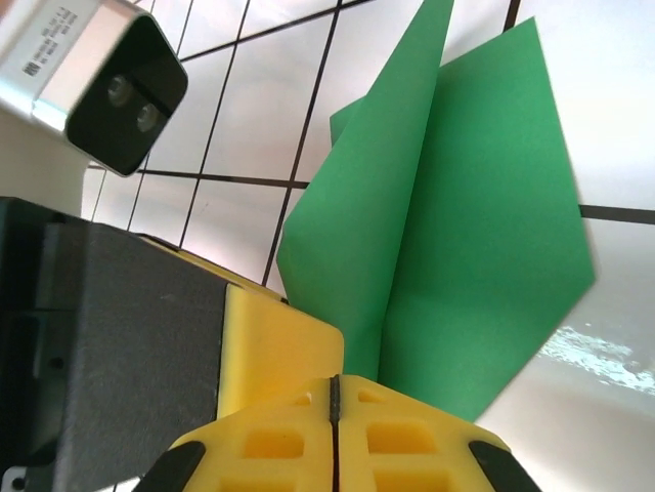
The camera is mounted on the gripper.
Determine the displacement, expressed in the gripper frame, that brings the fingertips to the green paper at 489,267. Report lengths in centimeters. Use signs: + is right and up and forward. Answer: 5.3, 0.6, 5.3
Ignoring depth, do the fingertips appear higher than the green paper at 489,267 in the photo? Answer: no
